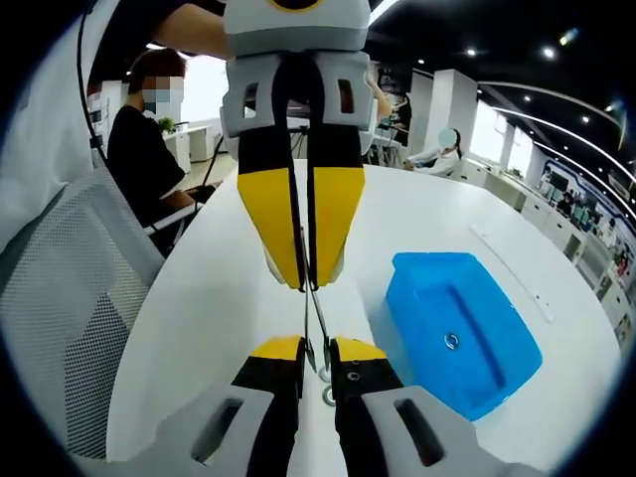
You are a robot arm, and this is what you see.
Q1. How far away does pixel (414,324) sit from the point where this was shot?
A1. about 0.153 metres

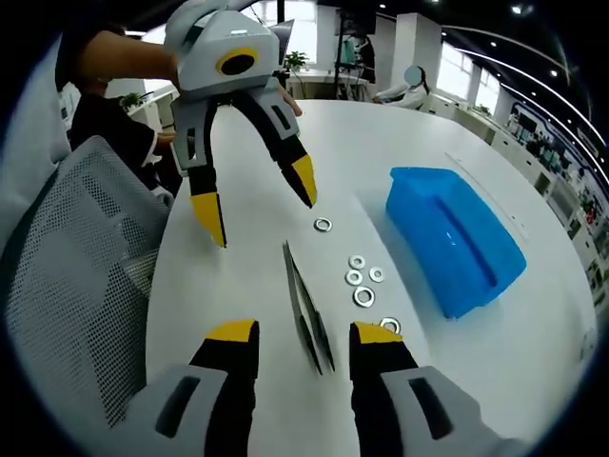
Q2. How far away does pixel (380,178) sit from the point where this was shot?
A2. about 0.278 metres

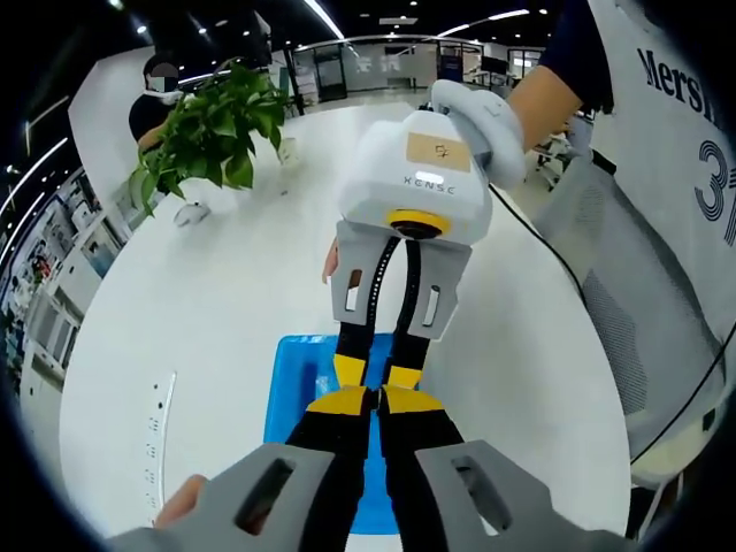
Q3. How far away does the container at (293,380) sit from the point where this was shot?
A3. about 0.209 metres

